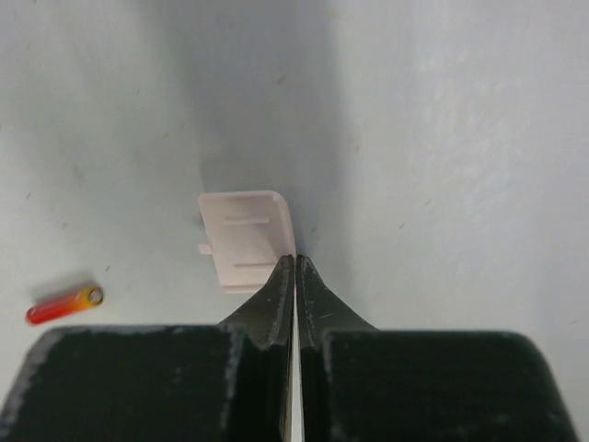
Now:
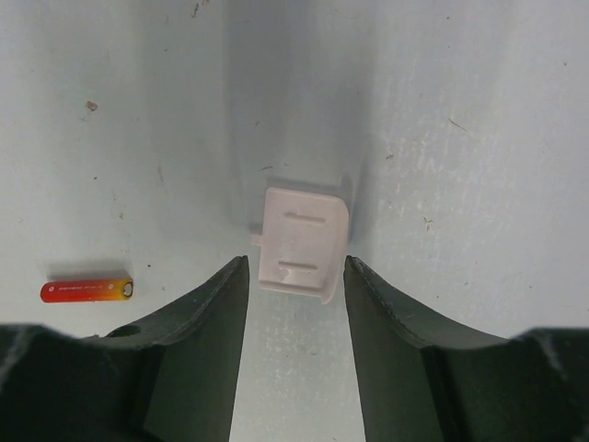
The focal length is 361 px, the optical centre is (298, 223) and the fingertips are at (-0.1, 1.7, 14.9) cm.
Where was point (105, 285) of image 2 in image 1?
[73, 297]
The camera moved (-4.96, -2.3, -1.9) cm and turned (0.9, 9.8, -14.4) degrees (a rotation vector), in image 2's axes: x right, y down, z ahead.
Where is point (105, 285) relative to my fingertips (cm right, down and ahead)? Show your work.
Same point in image 1: (73, 297)
Lens distortion: small
With the camera's turn undone = (73, 297) rotated by (-0.9, -9.8, 14.4) degrees = (-39, 239)
Disparity in x = -39 − 105 = -144 px
Pixels from centre = -39 − 298 = -337 px
Depth = (focal length × move right − pixels from centre × move ahead) / disparity = (361 × (-4.96) − (-337) × (-1.9)) / (-144) = (-1790.56 − 640.3) / (-144) = -2430.86 / (-144) = 16.9 cm
Right of the camera = (x − centre x) × depth / focal length = (105 − 298) × 16.9 / 361 = -9.0 cm
Down from the camera = (y − centre y) × depth / focal length = (285 − 223) × 16.9 / 361 = 2.9 cm
Offset = (right, down, depth) − fingertips = (-9.0, 2.9, 16.9) − (-0.1, 1.7, 14.9) = (-8.9, 1.2, 2.0) cm
Between the fingers? no
